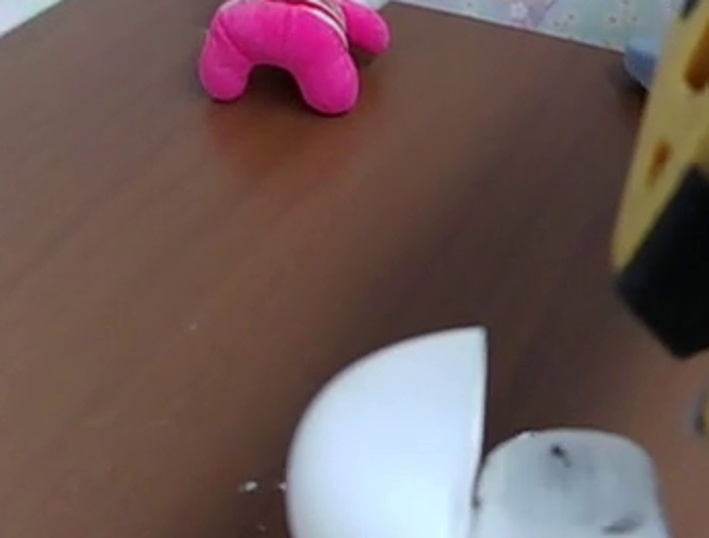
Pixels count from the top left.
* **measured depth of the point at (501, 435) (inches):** 14.4
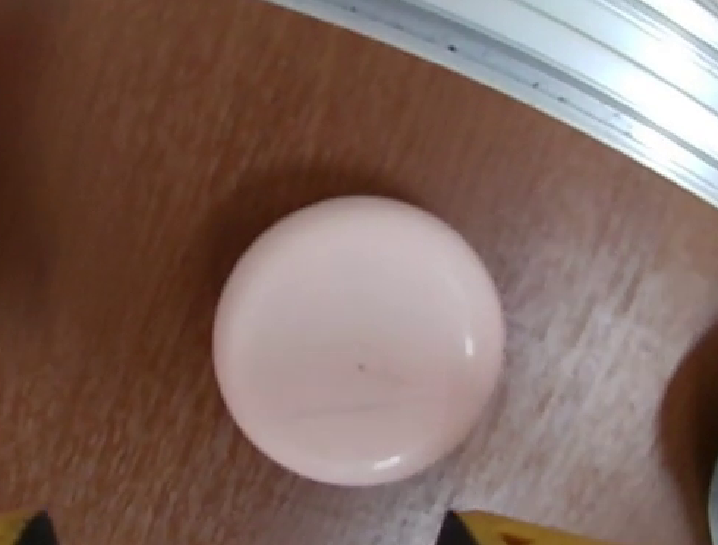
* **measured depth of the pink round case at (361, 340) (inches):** 3.7
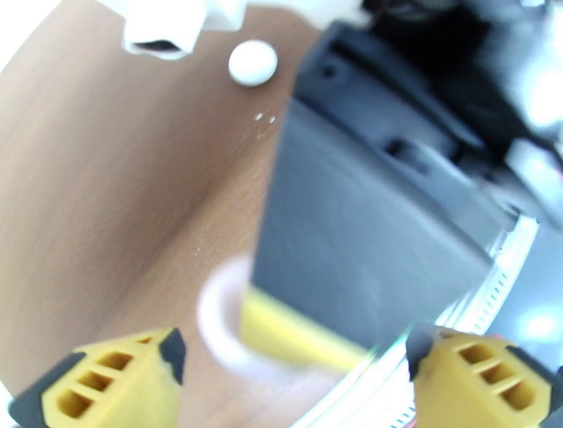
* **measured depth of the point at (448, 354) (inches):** 2.4
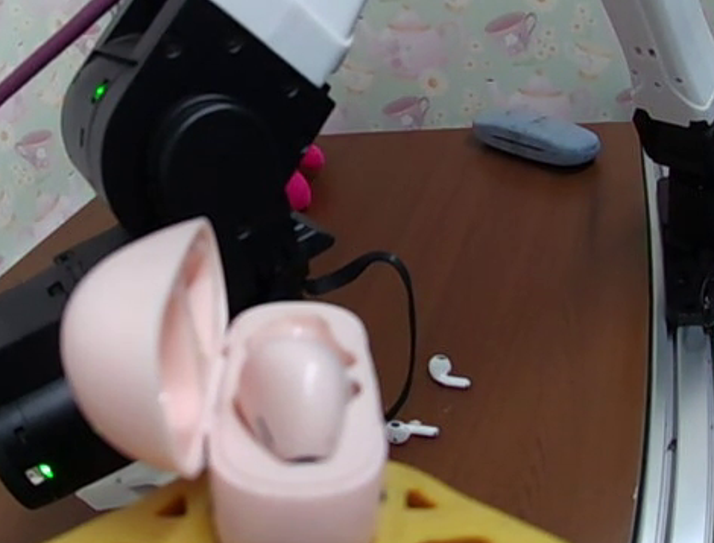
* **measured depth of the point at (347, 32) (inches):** 7.3
